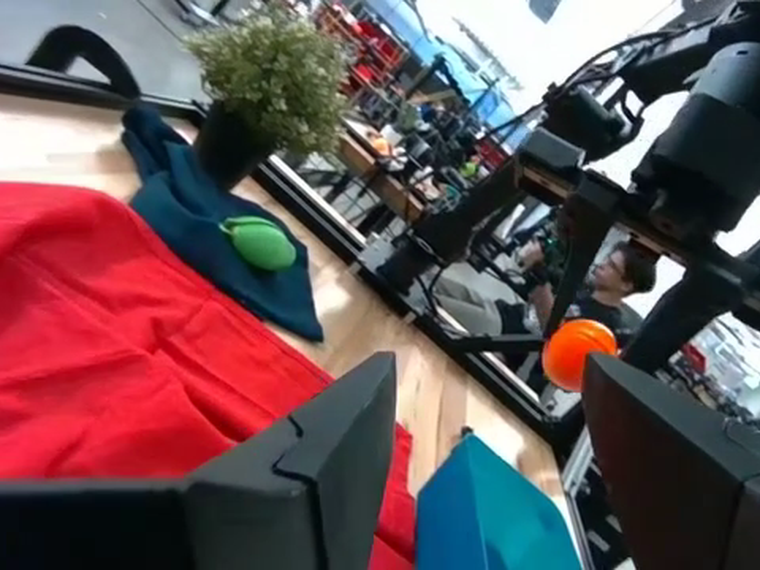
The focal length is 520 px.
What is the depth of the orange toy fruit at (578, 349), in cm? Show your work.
True span ≈ 4.0 cm
Opposite edges: (549, 380), (602, 325)
Span in the image = √((602 - 549)² + (380 - 325)²) = 76 px
Depth = focal length × true span / span in the image = 520 × 4.0 / 76 = 27.4 cm
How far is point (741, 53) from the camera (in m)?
0.28
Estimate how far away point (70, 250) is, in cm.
34.0
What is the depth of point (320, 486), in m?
0.06
